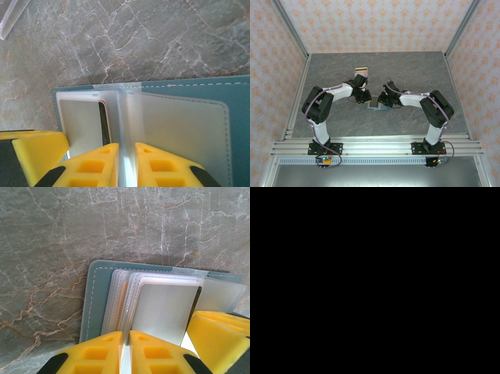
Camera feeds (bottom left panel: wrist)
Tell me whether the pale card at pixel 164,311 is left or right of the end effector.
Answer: right
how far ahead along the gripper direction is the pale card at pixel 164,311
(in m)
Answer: 0.015
